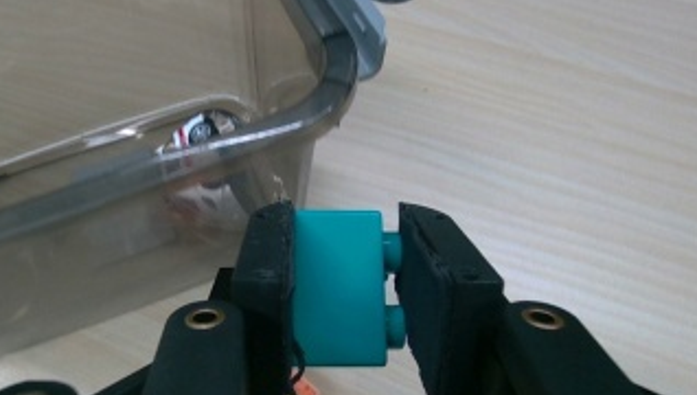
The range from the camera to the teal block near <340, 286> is 9.4 cm.
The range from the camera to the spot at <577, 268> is 27.2 cm.
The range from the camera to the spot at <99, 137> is 29.7 cm.
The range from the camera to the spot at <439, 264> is 8.0 cm.
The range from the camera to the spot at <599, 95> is 33.8 cm.
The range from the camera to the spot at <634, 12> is 38.2 cm.
